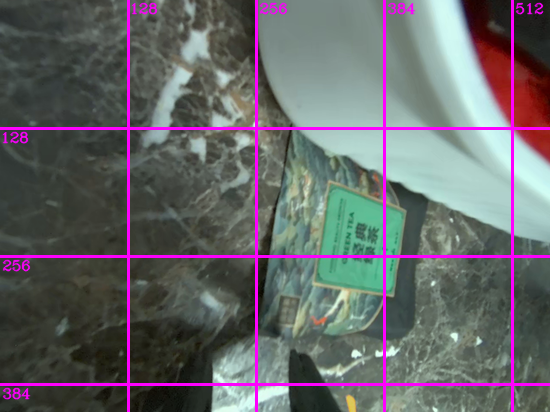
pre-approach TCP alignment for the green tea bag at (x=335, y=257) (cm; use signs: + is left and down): -3.3, -2.1
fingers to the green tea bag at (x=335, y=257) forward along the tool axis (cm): 2.8
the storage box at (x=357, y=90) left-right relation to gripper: right
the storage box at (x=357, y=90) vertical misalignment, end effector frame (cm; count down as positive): -8.1
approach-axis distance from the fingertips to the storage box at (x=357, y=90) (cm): 0.6
